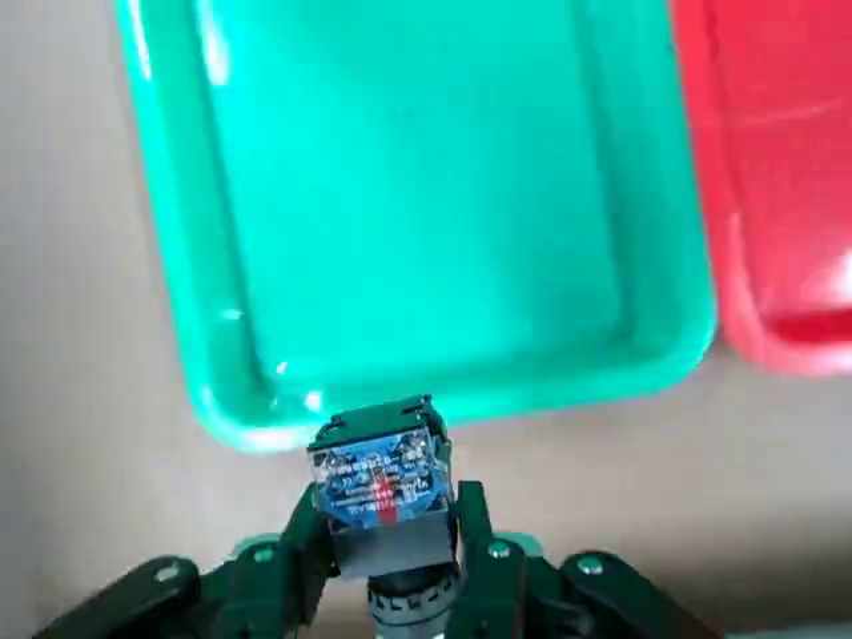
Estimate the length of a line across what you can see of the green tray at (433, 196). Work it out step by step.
Actual span ≈ 26.5 cm
Edge pixels: (158, 231), (689, 154)
Span in the image = √((689 − 158)² + (231 − 154)²) = 537 px
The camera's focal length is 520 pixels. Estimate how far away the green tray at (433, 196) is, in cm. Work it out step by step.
Distance = focal length × actual span / span in the image = 520 × 26.5 / 537 = 25.7 cm
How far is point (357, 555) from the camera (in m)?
0.127
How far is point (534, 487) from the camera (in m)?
0.282
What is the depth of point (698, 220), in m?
0.239
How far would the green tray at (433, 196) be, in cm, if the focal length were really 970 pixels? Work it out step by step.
Distance = focal length × actual span / span in the image = 970 × 26.5 / 537 = 47.9 cm
